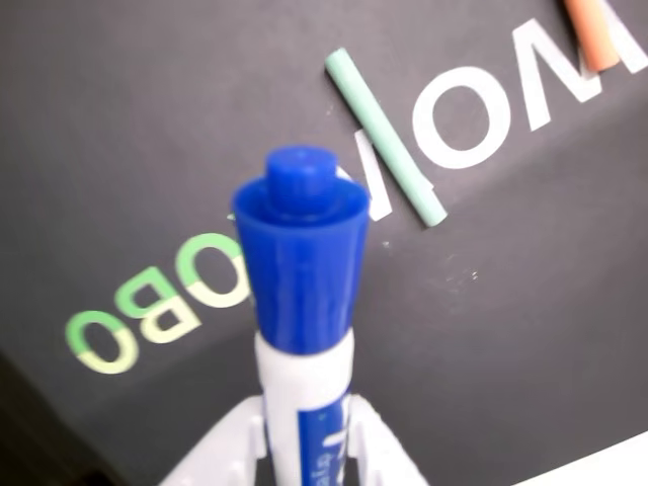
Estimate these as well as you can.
Operator: From where the camera stands, is the surface at (216,21) or the surface at (407,376) closer? Use a full sentence.
Robot: Comparing the surface at (216,21) with the surface at (407,376), the nearer to the camera is the surface at (216,21).
Operator: Say how far the surface at (502,34) is from the surface at (114,378). In centimeters, please. Use a full sentence.
Robot: Taking depth into account, the surface at (502,34) and the surface at (114,378) are 25.7 centimeters apart.
Operator: is the surface at (360,378) nearer to camera compared to the surface at (502,34)
Reply YES or NO.
Robot: NO
Operator: Compare the surface at (76,329) with the surface at (315,88): which one is closer to the camera? Use a full sentence.
Robot: Checking the surface at (76,329) against the surface at (315,88), the one with less depth is the surface at (315,88).
Operator: Can you measure the surface at (315,88) to the surface at (216,21)? In centimeters, please. Use a full sentence.
Robot: The Euclidean distance from the surface at (315,88) to the surface at (216,21) measures 4.7 centimeters.
Operator: Judging from the image, how far is the surface at (407,376) from the surface at (76,329)? In centimeters, please. Use a full sentence.
Robot: A string stretched from the surface at (407,376) to the surface at (76,329) would measure 18.5 centimeters.
